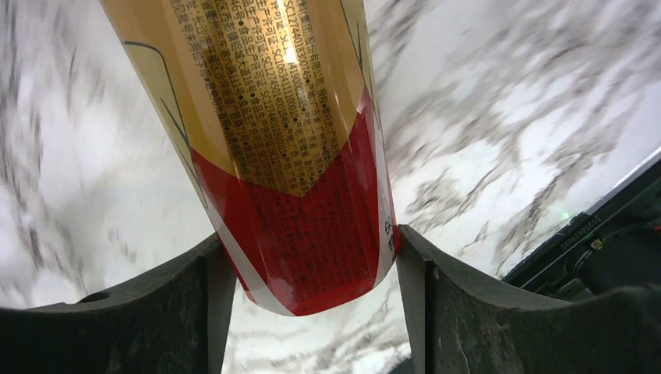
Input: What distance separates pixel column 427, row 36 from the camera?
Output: About 14.6 cm.
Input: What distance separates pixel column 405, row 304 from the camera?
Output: About 12.7 cm.
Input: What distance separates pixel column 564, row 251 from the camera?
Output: About 25.9 cm.
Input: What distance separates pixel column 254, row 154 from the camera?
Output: About 9.0 cm.
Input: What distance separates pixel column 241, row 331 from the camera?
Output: About 25.5 cm.
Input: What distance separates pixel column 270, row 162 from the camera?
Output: About 9.1 cm.
